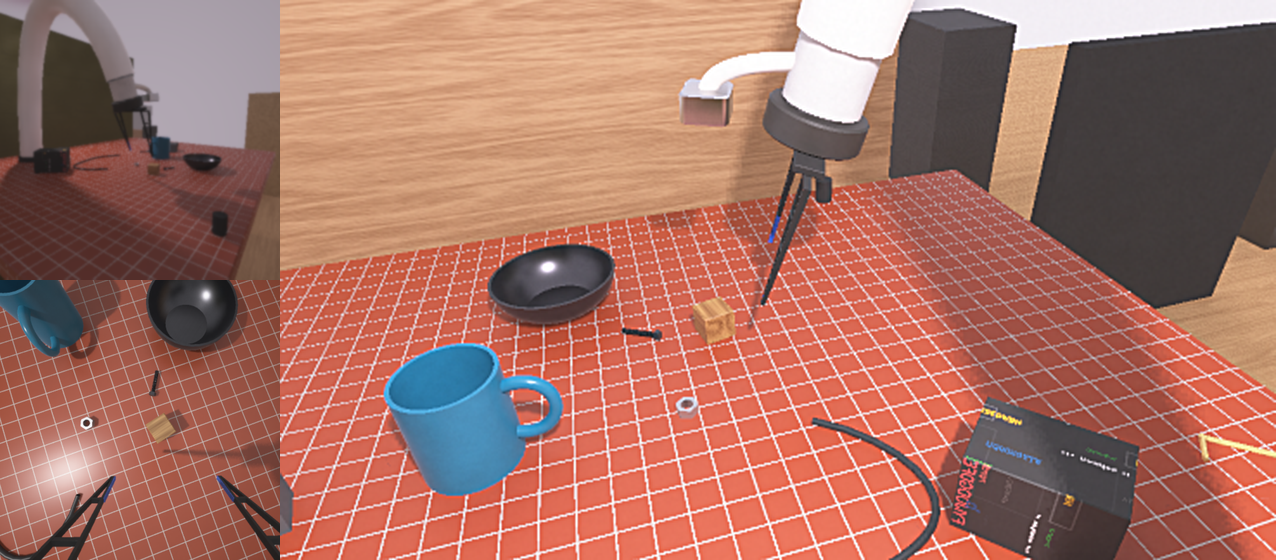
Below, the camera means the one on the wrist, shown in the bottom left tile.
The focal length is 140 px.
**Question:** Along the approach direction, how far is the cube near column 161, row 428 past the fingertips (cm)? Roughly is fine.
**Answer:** 5

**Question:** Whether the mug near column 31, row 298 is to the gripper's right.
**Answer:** No

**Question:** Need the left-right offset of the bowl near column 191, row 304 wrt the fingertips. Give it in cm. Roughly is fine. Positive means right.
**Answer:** +5

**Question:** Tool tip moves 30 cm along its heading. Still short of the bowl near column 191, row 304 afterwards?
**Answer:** No

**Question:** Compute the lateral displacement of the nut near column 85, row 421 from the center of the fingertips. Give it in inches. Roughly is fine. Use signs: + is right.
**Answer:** -5

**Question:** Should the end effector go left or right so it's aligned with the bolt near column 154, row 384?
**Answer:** left

